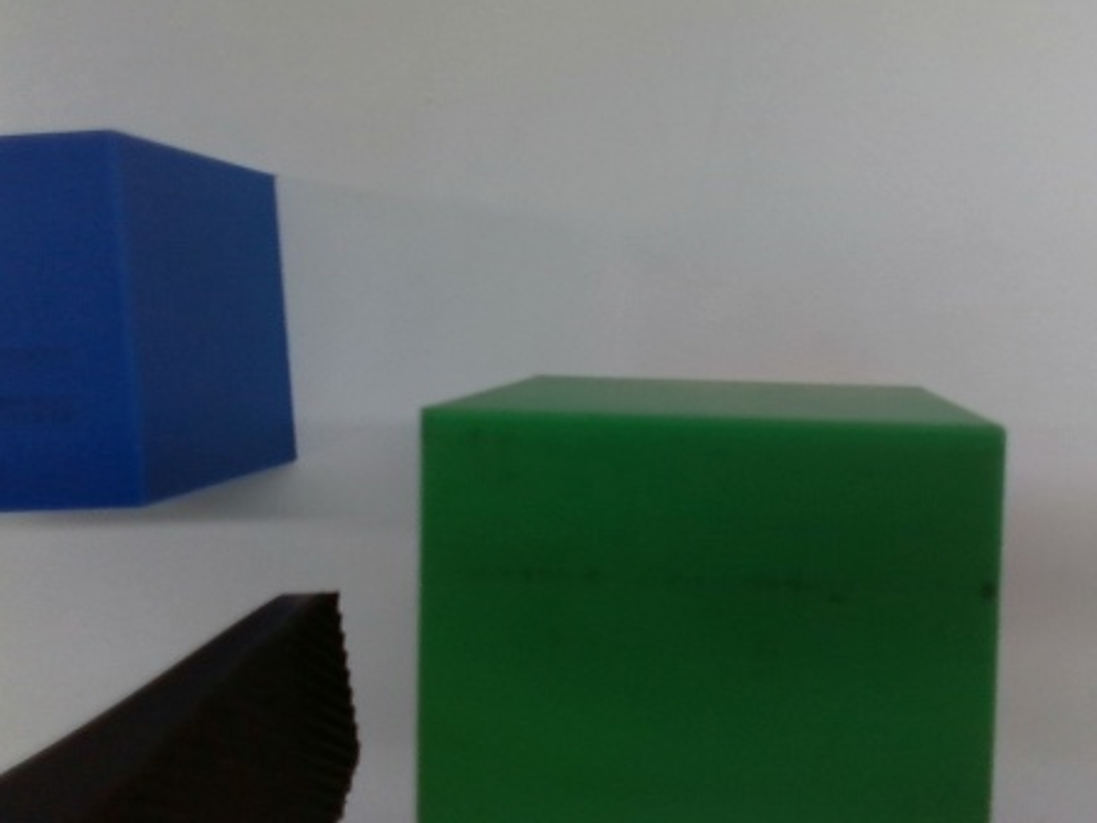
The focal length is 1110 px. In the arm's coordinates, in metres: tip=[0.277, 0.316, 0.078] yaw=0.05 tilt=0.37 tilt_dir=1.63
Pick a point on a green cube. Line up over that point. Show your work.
Green cube: pixel (711, 543)
Going straight down, the gripper lands at: (755, 686)
Error right in the image ≈ -0.004 m
Error up in the image ≈ 0.016 m
Image right, in the arm's axes = (cos(yaw), sin(yaw)) = (cos(0.05), sin(0.05)) = (0.999, 0.050)
Image up, in the arm's axes = (-sin(yaw), cos(yaw)) = (-0.050, 0.999)
Move = error right * image right + error up * image up = -0.004 * (0.999, 0.050) + 0.016 * (-0.050, 0.999) = (-0.005, 0.016) m
New position = tip + move = (0.277, 0.316) + (-0.005, 0.016) = (0.272, 0.332) m
Distance to move = sqrt((-0.005)^2 + 0.016^2) = 0.017 m
Lined up to begin with (within 0.02 m)? 0.017 < 0.02, so yes
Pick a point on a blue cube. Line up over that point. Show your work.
Blue cube: pixel (102, 383)
Going straight down, the gripper lands at: (755, 686)
Error right in the image ≈ -0.083 m
Error up in the image ≈ 0.033 m
Image right, in the arm's axes = (cos(yaw), sin(yaw)) = (cos(0.05), sin(0.05)) = (0.999, 0.050)
Image up, in the arm's axes = (-sin(yaw), cos(yaw)) = (-0.050, 0.999)
Move = error right * image right + error up * image up = -0.083 * (0.999, 0.050) + 0.033 * (-0.050, 0.999) = (-0.085, 0.029) m
New position = tip + move = (0.277, 0.316) + (-0.085, 0.029) = (0.192, 0.345) m
Distance to move = sqrt((-0.085)^2 + 0.029^2) = 0.090 m
Lined up to begin with (within 0.02 m)? 0.090 >= 0.02, so no
